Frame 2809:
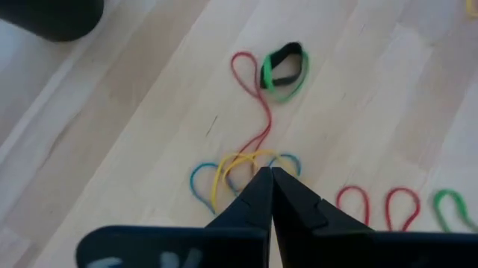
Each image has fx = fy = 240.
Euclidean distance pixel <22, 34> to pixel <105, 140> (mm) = 147
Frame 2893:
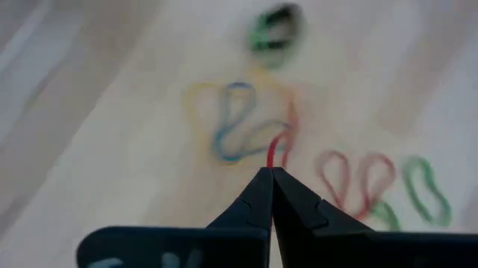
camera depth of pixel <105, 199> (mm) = 226
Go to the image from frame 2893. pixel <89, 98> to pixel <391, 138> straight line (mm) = 303
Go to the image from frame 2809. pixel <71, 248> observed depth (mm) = 221
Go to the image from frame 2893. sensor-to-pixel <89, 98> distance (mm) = 226
